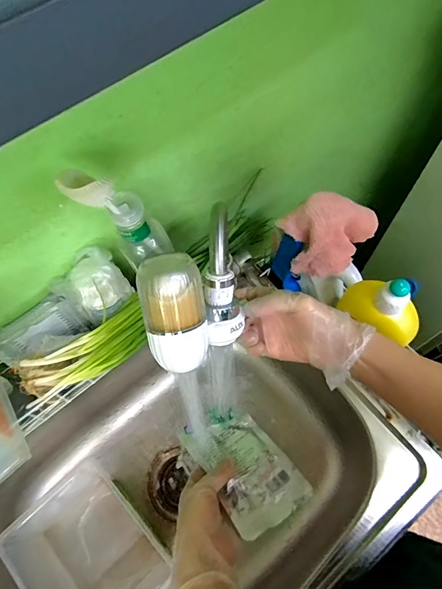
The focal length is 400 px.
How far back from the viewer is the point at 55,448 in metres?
0.677

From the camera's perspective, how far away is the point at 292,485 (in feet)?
1.471

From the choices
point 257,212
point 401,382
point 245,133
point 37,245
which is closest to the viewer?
point 401,382

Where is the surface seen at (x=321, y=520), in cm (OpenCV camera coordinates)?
(14.9, 33.4, 58.8)

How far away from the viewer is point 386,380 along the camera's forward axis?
388 mm

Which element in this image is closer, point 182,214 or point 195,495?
point 195,495

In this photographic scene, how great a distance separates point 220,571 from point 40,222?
1.330ft

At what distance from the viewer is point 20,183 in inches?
15.74

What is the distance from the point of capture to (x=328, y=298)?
0.620 m

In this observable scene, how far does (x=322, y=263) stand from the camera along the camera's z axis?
53.2 centimetres

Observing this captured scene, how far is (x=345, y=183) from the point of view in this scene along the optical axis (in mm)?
785

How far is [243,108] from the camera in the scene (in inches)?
19.21

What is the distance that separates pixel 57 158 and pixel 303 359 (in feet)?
1.098

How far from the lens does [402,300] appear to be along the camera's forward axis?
425 millimetres

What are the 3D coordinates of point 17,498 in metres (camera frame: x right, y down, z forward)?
(-0.312, 0.313, 0.607)

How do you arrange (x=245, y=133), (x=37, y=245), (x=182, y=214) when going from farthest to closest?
(x=182, y=214) → (x=245, y=133) → (x=37, y=245)

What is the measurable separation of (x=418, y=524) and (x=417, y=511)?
0.872m

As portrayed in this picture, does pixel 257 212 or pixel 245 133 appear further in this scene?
pixel 257 212

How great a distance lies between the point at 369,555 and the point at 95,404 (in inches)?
19.52

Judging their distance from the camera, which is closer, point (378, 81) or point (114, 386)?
point (378, 81)

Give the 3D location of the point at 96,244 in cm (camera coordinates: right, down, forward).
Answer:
(-16.9, -6.9, 53.9)

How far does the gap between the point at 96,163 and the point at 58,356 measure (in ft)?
0.793

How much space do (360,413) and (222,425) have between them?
0.624 feet
